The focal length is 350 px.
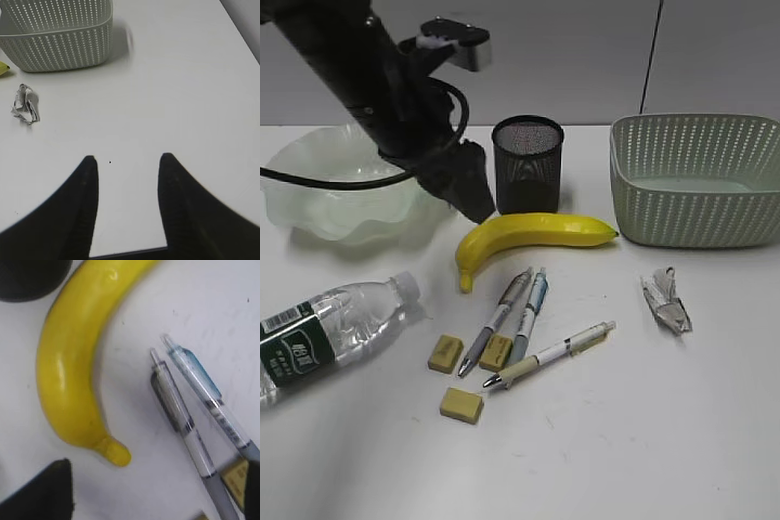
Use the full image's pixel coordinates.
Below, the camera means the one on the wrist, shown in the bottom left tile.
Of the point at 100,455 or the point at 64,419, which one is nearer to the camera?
the point at 64,419

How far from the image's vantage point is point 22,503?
0.090 m

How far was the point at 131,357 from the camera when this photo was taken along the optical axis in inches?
9.49

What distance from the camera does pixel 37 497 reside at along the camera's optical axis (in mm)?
92

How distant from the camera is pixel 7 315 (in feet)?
0.773

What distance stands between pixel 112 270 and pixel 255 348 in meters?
0.116

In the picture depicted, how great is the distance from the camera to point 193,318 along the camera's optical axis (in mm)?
247

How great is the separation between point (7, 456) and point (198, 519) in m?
0.135

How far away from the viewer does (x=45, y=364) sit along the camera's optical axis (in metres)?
0.212

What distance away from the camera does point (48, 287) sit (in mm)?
227

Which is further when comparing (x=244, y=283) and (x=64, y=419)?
(x=244, y=283)

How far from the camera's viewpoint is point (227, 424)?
0.238 m

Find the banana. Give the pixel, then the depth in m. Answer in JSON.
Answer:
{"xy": [79, 355], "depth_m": 0.213}

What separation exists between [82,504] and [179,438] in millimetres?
79

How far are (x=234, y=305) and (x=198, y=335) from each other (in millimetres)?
36

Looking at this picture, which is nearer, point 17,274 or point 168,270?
point 17,274

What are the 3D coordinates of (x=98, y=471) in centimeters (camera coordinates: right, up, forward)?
(-2.1, -5.4, 23.5)

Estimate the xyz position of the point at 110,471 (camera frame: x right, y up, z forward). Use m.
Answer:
(-0.014, -0.055, 0.236)
